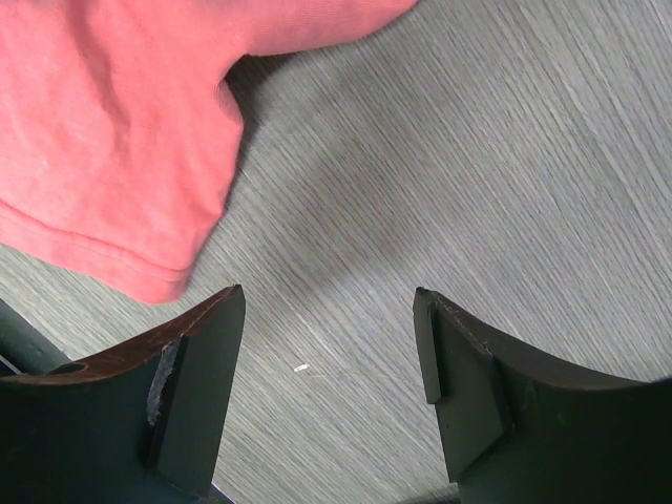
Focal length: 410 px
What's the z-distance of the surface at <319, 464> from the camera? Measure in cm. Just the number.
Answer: 25
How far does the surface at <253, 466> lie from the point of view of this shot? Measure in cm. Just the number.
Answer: 25
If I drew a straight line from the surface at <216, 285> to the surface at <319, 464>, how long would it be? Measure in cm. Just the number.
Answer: 13
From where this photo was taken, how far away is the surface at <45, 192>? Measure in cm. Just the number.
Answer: 18
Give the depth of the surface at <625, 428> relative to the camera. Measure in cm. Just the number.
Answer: 5
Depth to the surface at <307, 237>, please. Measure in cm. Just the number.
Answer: 20
